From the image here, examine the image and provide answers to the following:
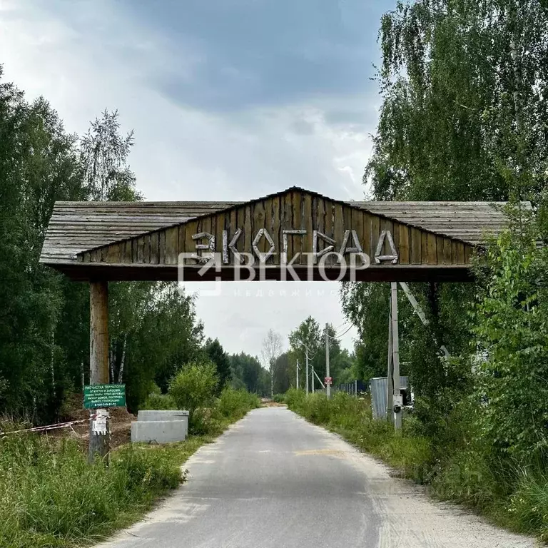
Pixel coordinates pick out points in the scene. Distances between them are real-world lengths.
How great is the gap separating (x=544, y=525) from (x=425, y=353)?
212 inches

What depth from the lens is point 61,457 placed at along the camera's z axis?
9.88m

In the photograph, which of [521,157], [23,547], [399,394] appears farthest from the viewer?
[399,394]

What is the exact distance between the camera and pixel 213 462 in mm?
16484

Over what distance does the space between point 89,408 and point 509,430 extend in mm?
6436

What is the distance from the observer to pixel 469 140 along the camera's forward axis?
790 inches

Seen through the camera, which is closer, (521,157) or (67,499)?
(67,499)

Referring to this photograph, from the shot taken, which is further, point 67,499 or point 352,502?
point 352,502

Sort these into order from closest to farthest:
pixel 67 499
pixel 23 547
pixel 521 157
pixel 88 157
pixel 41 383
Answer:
pixel 23 547 < pixel 67 499 < pixel 521 157 < pixel 41 383 < pixel 88 157

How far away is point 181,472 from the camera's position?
13.1m

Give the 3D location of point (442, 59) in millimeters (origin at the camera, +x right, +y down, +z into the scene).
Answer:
(4754, -6041, 20016)

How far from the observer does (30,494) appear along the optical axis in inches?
316

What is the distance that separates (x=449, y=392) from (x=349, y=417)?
53.4 feet

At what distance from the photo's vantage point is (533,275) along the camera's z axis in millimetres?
9125

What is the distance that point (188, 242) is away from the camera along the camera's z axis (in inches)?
451

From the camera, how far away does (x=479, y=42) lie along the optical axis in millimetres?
19484

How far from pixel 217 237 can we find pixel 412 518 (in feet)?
16.9

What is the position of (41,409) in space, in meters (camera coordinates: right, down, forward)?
(-9.82, 5.75, 30.05)

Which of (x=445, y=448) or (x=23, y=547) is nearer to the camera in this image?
(x=23, y=547)

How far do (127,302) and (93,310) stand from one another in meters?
20.4

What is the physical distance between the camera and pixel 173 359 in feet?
182

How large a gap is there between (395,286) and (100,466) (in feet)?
39.6

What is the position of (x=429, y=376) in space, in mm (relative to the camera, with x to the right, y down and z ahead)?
(2785, 1838, 12750)
